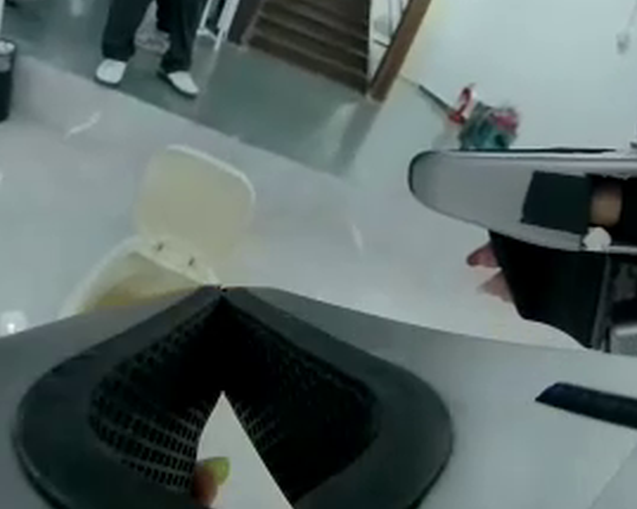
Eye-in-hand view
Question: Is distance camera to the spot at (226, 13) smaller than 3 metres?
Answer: Yep

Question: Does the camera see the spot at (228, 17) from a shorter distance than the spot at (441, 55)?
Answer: Yep

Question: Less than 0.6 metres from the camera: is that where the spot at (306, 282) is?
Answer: Nope

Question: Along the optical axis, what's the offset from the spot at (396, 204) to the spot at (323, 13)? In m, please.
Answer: 1.41 metres

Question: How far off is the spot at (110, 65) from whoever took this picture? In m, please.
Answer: 1.10 metres

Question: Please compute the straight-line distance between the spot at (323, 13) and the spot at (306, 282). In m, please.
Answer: 2.88 metres

